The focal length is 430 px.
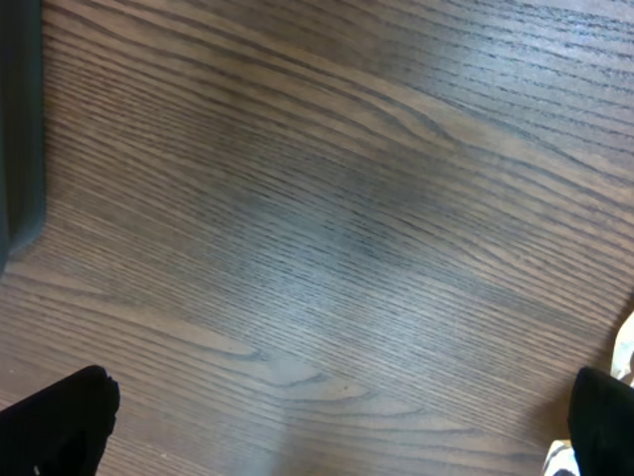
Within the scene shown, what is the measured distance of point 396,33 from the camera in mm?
171

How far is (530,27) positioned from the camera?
0.16 metres

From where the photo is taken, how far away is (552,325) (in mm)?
206

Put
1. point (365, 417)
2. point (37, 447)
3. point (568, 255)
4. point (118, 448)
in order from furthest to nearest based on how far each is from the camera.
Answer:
point (118, 448)
point (365, 417)
point (568, 255)
point (37, 447)

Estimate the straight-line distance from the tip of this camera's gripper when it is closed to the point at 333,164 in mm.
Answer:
122

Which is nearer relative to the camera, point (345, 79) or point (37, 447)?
point (37, 447)

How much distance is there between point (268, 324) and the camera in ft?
0.78

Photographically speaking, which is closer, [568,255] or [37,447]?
[37,447]

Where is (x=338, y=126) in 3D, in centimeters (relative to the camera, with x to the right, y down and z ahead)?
(1.0, -4.9, 19.0)

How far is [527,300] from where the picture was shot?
8.01 inches

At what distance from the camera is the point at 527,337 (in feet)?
0.69

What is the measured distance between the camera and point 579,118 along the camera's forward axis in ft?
0.55

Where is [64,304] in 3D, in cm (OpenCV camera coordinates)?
(-15.1, 4.0, 26.2)

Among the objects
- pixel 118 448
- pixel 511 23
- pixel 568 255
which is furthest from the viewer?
pixel 118 448

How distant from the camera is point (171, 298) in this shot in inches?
9.61

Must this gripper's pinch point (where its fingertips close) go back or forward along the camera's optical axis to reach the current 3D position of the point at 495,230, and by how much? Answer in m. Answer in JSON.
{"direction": "forward", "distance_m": 0.099}

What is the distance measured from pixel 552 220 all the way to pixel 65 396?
189 mm

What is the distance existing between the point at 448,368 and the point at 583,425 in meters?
0.15

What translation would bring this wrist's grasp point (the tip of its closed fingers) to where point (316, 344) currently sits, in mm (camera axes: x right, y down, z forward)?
(-4, 25, 142)

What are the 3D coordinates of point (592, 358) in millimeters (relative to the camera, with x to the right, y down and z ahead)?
(139, 61, 208)

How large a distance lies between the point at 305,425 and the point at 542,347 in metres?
0.14

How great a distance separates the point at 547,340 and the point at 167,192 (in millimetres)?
205

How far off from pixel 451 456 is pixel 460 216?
0.497 feet

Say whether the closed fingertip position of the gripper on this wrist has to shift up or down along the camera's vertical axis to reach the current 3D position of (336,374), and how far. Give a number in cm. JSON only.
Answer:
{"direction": "down", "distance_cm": 4.4}

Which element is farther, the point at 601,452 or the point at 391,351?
the point at 391,351

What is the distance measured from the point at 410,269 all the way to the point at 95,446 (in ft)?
0.50

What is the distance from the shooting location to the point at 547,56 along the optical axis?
16.3cm
